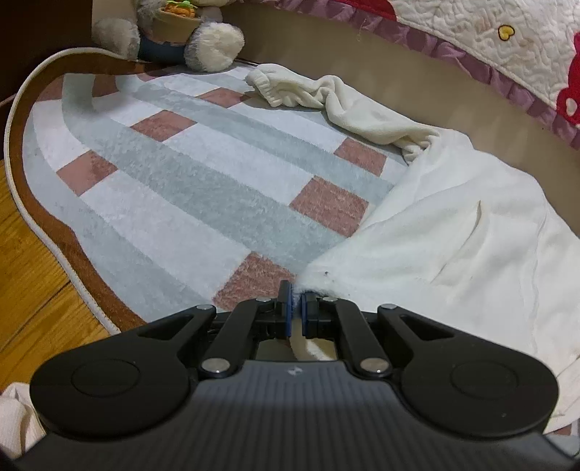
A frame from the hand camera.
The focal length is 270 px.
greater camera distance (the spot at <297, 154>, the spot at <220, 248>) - the spot at <297, 154>
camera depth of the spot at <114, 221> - 19 cm
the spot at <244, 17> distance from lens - 50 cm
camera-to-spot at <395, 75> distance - 46 cm
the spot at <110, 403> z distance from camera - 4 cm
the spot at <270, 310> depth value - 11 cm
